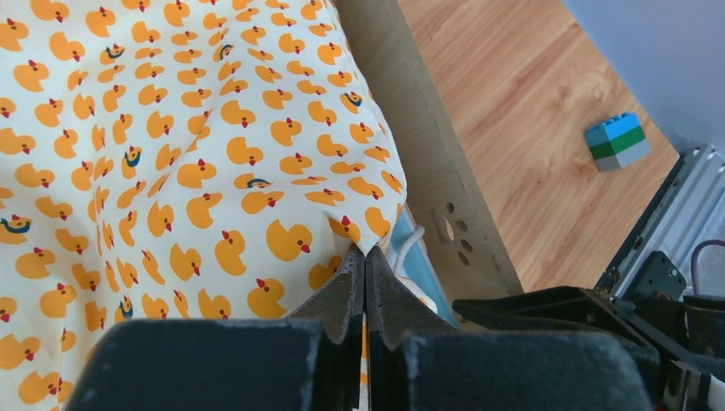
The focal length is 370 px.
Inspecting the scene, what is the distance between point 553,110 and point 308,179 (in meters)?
0.44

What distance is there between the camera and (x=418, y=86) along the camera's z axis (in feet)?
0.85

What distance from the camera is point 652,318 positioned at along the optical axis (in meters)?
0.44

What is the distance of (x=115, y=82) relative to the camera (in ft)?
0.68

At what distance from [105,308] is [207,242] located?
10.2 centimetres

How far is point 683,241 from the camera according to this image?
53.4cm

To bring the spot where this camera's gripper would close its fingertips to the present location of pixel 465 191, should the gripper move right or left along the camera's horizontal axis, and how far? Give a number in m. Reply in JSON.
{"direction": "right", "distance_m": 0.069}

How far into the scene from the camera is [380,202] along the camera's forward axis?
15.0 cm

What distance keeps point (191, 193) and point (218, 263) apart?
3.4 centimetres

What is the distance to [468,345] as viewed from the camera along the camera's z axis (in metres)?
0.03

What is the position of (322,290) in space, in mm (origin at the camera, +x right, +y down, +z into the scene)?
(-12, 21, 96)

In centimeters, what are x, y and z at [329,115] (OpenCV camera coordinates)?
(-2.0, -4.8, 18.9)

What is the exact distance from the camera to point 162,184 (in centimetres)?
16.4

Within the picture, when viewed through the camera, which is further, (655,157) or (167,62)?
(655,157)

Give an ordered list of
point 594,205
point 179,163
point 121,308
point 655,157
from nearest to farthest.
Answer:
point 179,163, point 121,308, point 594,205, point 655,157

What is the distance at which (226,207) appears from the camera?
146 millimetres

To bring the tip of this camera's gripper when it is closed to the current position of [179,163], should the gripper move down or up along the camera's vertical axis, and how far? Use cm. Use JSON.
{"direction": "up", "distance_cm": 3.8}

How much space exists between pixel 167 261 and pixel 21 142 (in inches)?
4.94

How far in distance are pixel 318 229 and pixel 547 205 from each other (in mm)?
411

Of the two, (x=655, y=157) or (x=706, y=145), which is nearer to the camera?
(x=655, y=157)

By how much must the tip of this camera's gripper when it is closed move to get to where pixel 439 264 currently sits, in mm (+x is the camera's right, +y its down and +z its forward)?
(66, 33, 189)

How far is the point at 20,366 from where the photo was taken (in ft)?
0.56

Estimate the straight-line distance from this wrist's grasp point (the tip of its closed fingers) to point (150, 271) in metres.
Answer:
0.10

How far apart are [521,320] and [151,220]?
0.640 feet

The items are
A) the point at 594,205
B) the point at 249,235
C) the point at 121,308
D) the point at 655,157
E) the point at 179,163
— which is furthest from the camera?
the point at 655,157

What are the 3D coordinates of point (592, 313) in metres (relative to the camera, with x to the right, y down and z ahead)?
(0.121, 0.057, 0.199)

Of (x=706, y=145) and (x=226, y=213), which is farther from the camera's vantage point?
(x=706, y=145)
